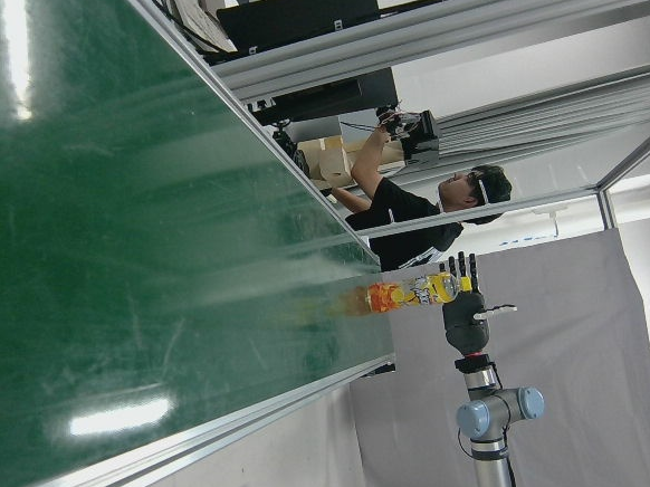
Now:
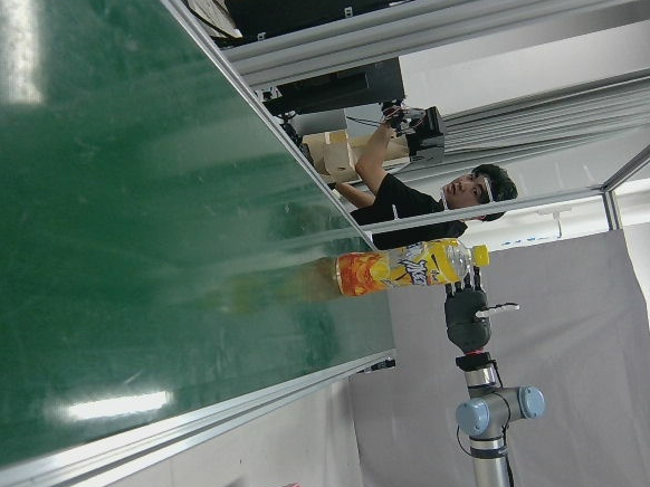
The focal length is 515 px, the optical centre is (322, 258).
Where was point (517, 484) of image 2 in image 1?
[519, 484]
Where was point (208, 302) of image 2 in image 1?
[208, 314]
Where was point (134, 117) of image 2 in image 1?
[131, 131]
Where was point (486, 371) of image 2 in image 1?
[485, 373]
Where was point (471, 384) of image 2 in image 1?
[471, 387]
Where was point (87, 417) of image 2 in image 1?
[89, 437]
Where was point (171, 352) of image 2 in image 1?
[173, 366]
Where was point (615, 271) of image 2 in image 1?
[612, 270]
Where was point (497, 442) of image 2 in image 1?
[498, 444]
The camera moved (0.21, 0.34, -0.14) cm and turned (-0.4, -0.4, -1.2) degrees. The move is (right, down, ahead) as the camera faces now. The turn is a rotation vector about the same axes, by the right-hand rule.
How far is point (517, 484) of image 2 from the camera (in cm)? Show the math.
In image 1: (519, 484)
Lens distortion: small
Corrected for the turn = (519, 484) rotated by (0.4, 0.4, 1.2) degrees = (518, 484)
Parallax in x = 518 − 517 = 1 px, too small to triangulate
Depth by eye ≈ 158.6 cm
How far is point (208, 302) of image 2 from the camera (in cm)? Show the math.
In image 1: (208, 314)
Lens distortion: small
Corrected for the turn = (208, 314) rotated by (0.4, 0.4, 1.2) degrees = (211, 308)
Parallax in y = 308 − 302 = 6 px, too small to triangulate
Depth by eye ≈ 32.7 cm
